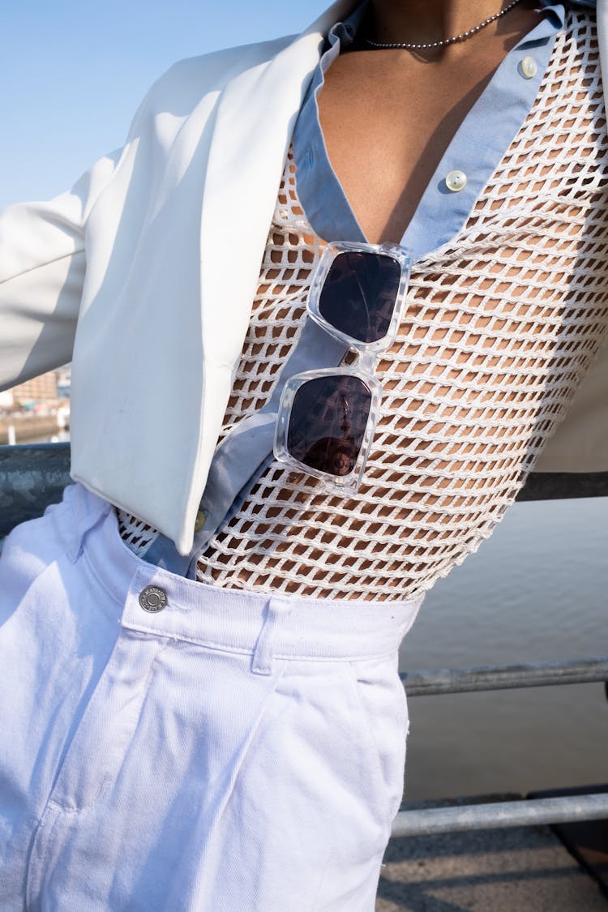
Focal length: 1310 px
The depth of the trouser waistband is 76.7 cm.
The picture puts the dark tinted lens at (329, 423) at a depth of 74.5 cm.
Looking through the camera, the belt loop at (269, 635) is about 75.8 cm away.
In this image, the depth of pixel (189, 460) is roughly 76.5 cm.
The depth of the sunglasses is 74.7 cm.
